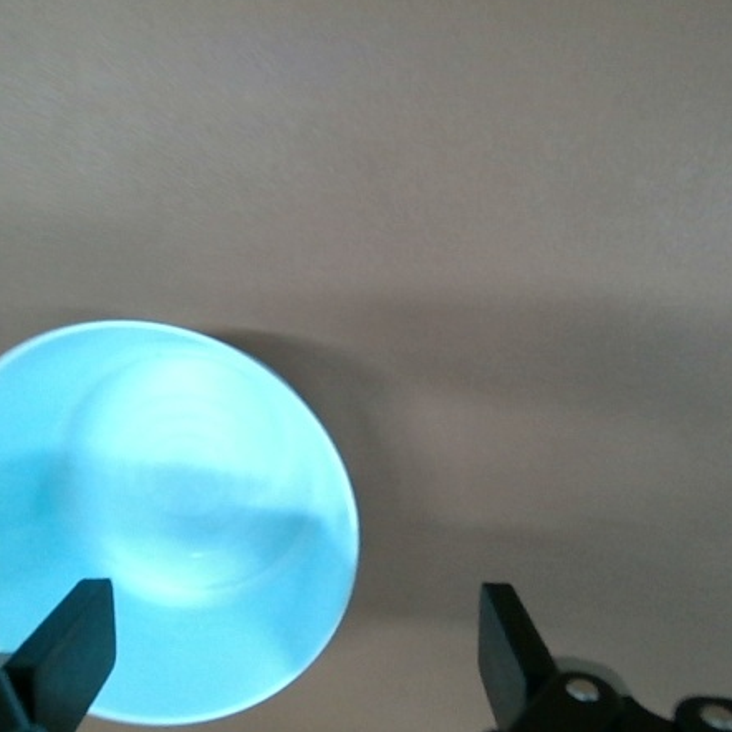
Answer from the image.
In the direction the fingers point, how far is the blue bowl @ (136, 454) ahead of the jaws? (Unit: cm)
Answer:
5.0 cm
Sideways, where's the blue bowl @ (136, 454) compared to the fingertips? (Unit: cm)
Answer:
left by 5.7 cm
